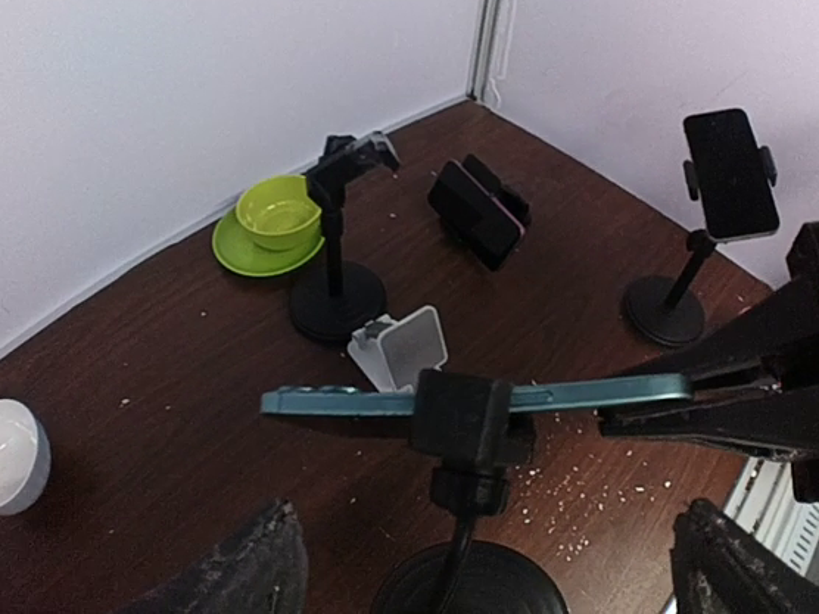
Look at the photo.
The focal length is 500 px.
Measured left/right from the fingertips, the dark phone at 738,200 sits 22.7 centimeters right.
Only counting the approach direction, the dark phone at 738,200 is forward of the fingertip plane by 34.1 centimeters.
